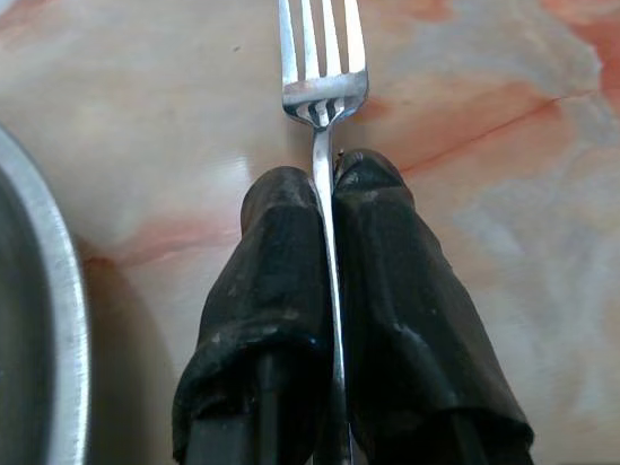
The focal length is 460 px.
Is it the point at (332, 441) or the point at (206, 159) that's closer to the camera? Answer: the point at (332, 441)
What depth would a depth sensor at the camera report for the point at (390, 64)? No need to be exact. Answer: 15 centimetres
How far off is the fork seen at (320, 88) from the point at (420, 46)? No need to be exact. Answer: 6 centimetres
